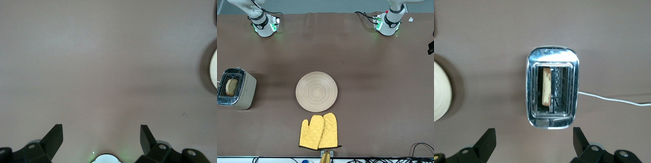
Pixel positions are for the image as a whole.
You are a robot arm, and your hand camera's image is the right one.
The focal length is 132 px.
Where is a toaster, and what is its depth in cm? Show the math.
Pixel: (552, 91)
Edge pixels: (552, 46), (552, 129)
Span in the image = 129 − 46 = 83 px
Physical span ≈ 24.9 cm
Distance = focal length × physical span ÷ span in the image = 132 × 24.9 ÷ 83 = 39.6 cm
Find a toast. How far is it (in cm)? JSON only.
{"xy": [547, 87], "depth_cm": 36.3}
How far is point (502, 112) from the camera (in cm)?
58.7
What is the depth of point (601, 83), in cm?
56.8
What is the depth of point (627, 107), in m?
0.589
